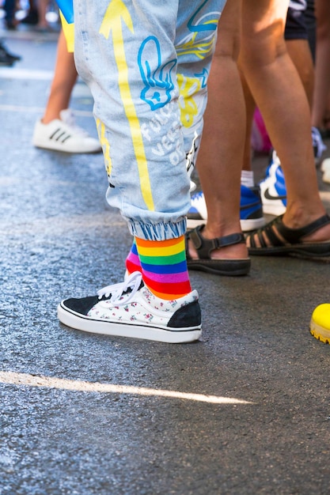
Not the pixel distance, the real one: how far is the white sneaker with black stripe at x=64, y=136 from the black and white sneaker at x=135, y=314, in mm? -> Around 1938 mm
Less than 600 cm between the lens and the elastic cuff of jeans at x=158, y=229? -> Yes
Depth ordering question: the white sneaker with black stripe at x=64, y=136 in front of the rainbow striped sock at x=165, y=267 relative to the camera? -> No
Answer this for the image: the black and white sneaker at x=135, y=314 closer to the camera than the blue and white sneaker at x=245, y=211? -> Yes
